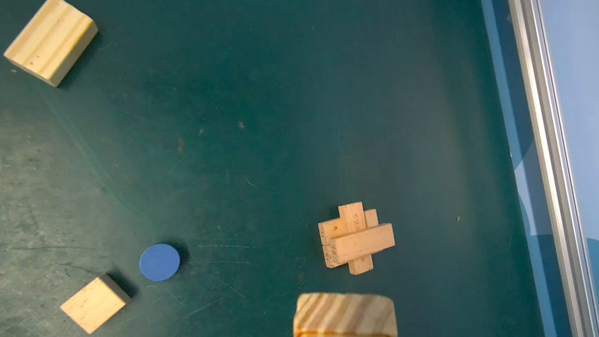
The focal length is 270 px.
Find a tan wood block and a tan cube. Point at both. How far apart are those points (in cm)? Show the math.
Tan wood block: pixel (100, 299), depth ≈ 21.3 cm
Tan cube: pixel (47, 48), depth ≈ 21.2 cm
Difference in the image plane ≈ 19.0 cm
Depth difference = 21.3 - 21.2 = 0.1 cm
Distance = √(difference in the image plane² + depth difference²) = √(19.0² + 0.1²) = 19.0 cm
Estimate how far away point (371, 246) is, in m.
0.297
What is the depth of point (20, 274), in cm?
20.9
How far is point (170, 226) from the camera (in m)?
0.254
